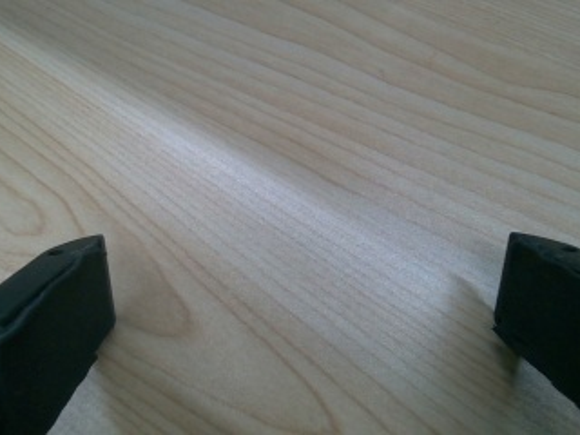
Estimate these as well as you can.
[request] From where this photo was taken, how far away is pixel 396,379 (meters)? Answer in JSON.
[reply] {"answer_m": 0.09}
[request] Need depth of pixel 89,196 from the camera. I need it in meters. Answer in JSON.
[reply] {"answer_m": 0.11}
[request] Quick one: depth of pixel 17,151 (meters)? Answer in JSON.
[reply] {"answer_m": 0.11}
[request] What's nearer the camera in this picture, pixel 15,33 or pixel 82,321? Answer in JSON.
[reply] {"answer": "pixel 82,321"}
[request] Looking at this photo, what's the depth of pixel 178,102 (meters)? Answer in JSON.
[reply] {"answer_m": 0.12}
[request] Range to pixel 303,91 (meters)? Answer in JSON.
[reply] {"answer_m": 0.13}
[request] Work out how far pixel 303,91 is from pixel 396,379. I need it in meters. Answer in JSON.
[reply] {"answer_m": 0.09}
